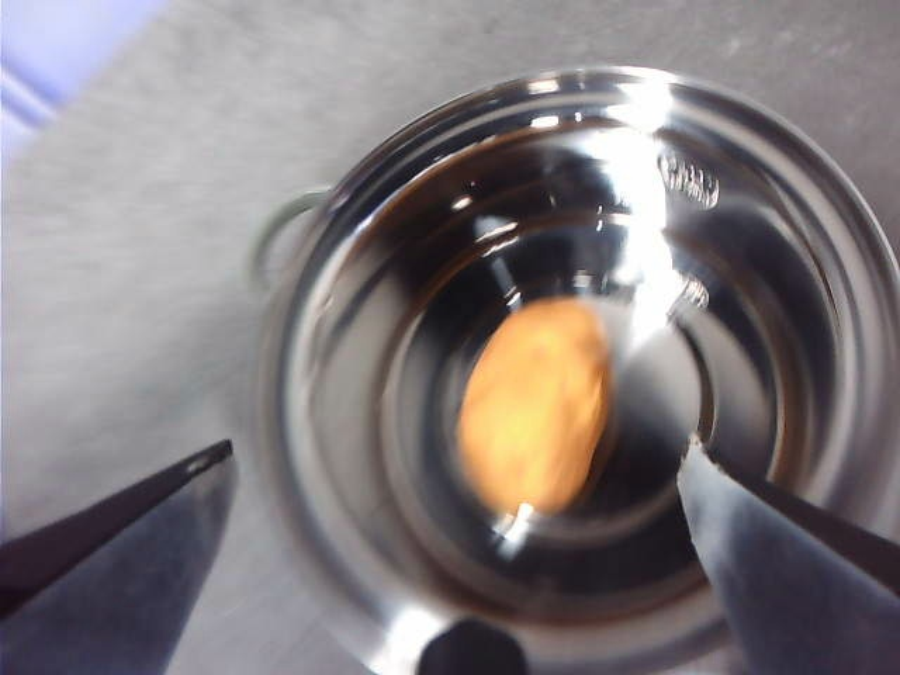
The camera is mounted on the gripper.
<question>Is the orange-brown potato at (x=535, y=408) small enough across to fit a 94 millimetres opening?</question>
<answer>yes</answer>
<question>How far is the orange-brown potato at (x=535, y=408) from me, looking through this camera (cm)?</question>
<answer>25.3 centimetres</answer>
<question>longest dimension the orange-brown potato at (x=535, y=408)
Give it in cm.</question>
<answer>9.4 centimetres</answer>
